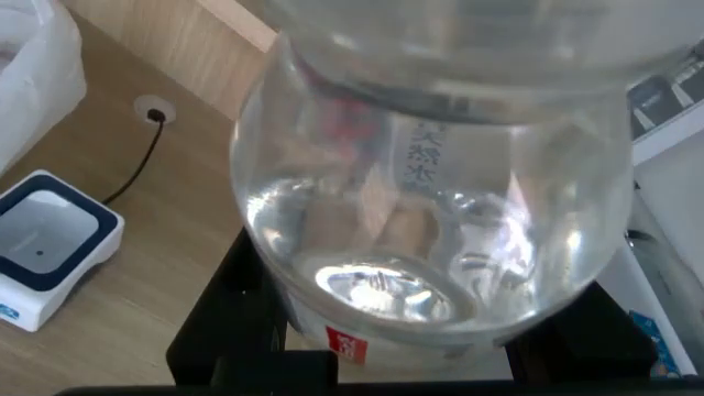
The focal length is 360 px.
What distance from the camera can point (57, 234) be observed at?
32.9 cm

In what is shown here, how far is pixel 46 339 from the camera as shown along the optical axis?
334 mm

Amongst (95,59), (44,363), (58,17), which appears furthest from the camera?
(95,59)

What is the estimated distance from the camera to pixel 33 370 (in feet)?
1.045

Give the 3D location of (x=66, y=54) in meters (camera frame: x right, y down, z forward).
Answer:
(-0.321, -0.158, 0.403)

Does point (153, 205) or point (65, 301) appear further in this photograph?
point (153, 205)

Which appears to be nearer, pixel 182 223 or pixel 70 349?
pixel 70 349

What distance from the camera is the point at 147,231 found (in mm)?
440

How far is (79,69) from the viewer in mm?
441

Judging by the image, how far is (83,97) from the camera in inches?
18.84

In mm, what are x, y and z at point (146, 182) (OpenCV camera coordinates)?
(-271, -17, 474)

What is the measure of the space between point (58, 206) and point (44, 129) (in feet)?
0.407

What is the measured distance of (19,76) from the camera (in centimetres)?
35.6

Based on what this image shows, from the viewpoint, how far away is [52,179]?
1.132ft

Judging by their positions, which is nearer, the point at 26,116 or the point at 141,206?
the point at 26,116

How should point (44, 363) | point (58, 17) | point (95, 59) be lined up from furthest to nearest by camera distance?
point (95, 59) > point (58, 17) > point (44, 363)

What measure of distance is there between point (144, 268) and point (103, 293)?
0.047 metres

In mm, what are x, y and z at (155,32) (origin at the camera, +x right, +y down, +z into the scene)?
(-297, -246, 542)

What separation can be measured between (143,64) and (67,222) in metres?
0.340

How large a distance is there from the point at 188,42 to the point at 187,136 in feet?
0.468

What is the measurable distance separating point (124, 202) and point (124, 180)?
32mm

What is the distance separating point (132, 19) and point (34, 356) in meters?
0.463

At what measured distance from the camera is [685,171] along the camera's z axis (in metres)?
2.495
